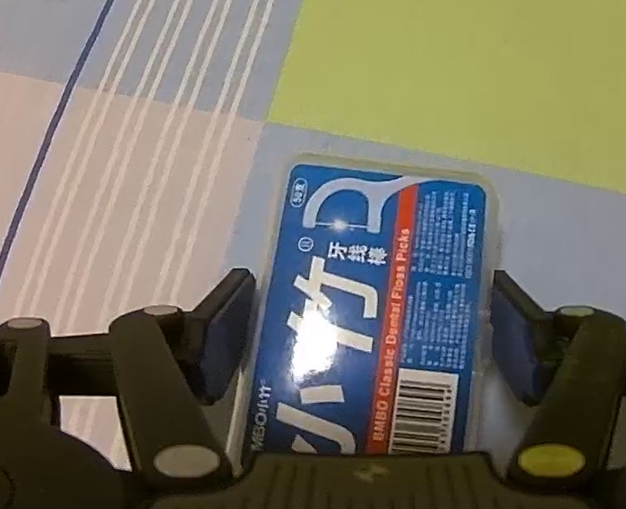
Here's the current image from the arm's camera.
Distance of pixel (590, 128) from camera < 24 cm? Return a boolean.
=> true
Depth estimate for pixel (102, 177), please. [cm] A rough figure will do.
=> ~19 cm
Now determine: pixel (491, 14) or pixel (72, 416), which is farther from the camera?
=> pixel (491, 14)
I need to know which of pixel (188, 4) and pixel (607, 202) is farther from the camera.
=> pixel (188, 4)
